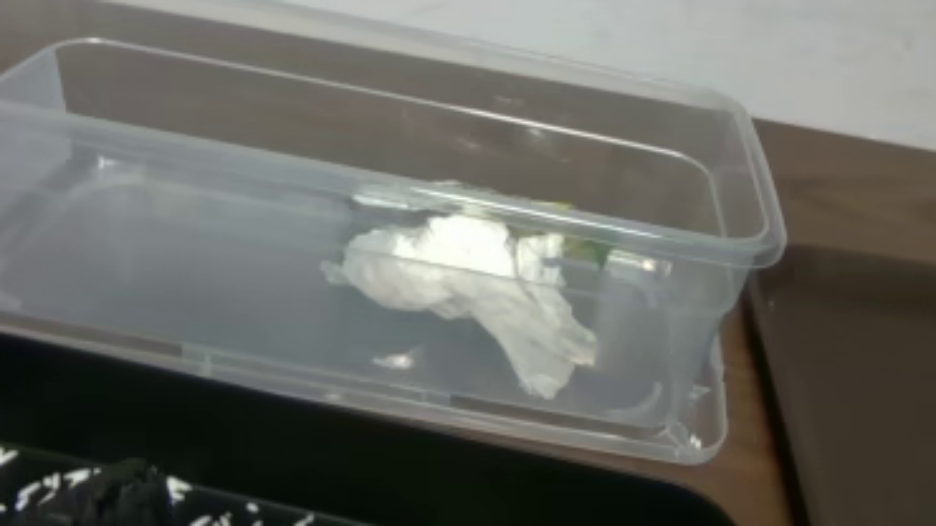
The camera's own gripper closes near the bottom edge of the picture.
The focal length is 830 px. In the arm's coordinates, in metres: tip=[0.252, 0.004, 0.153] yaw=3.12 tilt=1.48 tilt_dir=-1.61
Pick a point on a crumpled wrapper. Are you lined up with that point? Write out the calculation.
Crumpled wrapper: pixel (464, 289)
Going straight down, the gripper lands: below the picture
Error right in the picture ≈ -0.014 m
Error up in the picture ≈ 0.171 m
Picture right, in the arm's axes = (cos(yaw), sin(yaw)) = (cos(3.12), sin(3.12)) = (-1.000, 0.022)
Picture up, in the arm's axes = (-sin(yaw), cos(yaw)) = (-0.022, -1.000)
Move = error right × picture right + error up × picture up = -0.014 × (-1.000, 0.022) + 0.171 × (-0.022, -1.000) = (0.010, -0.171) m
New position = tip + move = (0.252, 0.004) + (0.010, -0.171) = (0.262, -0.167) m
Length of the move = √(0.010² + (-0.171)²) = 0.171 m
Lined up (within 0.02 m)? 0.171 ≥ 0.02, so no
